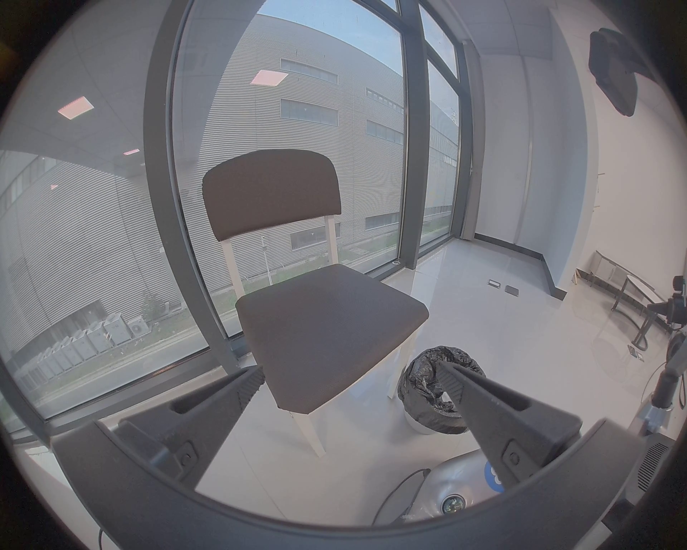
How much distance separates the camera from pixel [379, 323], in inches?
around 15.2in
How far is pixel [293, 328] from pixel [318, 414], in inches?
around 17.1in
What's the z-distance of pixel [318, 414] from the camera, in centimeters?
around 56.4cm
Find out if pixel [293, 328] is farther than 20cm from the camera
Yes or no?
yes
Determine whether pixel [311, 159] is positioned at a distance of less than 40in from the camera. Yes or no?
yes
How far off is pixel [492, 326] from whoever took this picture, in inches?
around 34.6in
